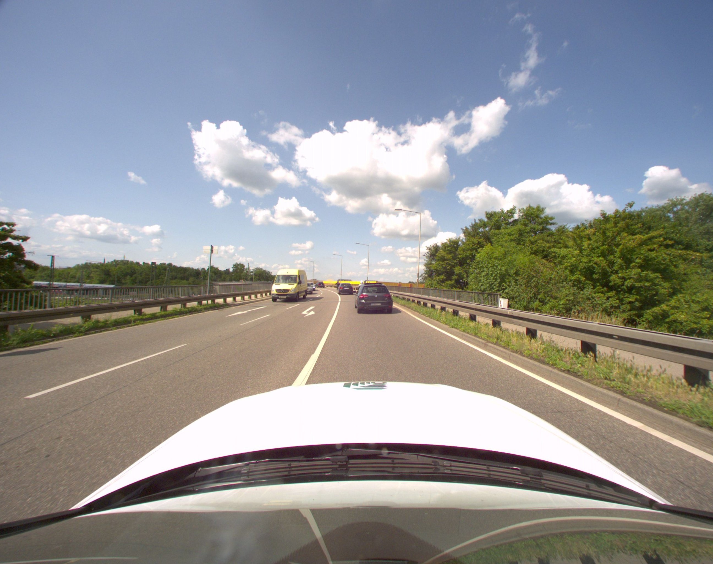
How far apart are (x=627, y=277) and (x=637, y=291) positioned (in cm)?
68

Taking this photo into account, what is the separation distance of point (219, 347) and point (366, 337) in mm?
3631

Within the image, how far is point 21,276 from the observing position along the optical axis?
1123cm

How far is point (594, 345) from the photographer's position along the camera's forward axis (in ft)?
14.7

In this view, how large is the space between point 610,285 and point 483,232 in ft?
39.5

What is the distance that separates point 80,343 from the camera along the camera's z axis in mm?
6826

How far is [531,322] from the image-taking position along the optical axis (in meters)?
5.39

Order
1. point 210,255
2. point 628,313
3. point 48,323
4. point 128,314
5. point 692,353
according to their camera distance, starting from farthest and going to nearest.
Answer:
point 210,255, point 128,314, point 628,313, point 48,323, point 692,353

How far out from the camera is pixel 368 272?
5130 centimetres

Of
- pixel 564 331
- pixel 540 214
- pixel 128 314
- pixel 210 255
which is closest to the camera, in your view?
pixel 564 331

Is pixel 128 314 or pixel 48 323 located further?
pixel 128 314

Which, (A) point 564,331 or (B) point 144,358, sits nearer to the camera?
(A) point 564,331

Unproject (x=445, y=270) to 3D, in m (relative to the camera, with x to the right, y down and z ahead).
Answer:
(7.63, -0.87, 24.21)

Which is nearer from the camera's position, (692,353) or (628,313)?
(692,353)

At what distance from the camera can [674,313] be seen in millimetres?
9533

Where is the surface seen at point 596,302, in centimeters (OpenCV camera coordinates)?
(986, 91, 1118)

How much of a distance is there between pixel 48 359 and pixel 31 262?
1192cm

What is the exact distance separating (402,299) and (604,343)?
15196 mm

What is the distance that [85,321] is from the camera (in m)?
9.35

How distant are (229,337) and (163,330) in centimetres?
295

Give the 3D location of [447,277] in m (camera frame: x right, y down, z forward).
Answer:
(7.86, -0.30, 24.38)

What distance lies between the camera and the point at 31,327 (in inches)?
277

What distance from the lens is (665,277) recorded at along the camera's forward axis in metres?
11.5
